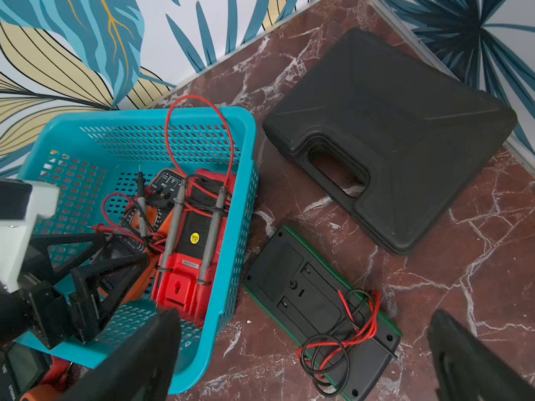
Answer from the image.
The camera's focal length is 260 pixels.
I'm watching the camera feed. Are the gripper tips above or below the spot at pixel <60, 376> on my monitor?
In the photo, the gripper tips are above the spot at pixel <60, 376>.

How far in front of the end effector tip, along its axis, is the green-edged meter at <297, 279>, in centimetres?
The axial distance from the jaws to the green-edged meter at <297, 279> is 15.5 cm.

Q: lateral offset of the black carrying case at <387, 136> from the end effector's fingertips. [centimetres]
Relative to the jaws, the side-to-side position of the black carrying case at <387, 136> is 9.6 cm right.

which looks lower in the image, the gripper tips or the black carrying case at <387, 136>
In the image, the gripper tips appear lower than the black carrying case at <387, 136>.

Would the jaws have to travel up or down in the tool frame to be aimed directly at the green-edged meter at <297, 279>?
In the tool frame, pointing straight at the green-edged meter at <297, 279> requires the gripper to move down.

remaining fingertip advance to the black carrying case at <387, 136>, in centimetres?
In the gripper's forward direction, the gap from the tips to the black carrying case at <387, 136> measures 21.5 cm.

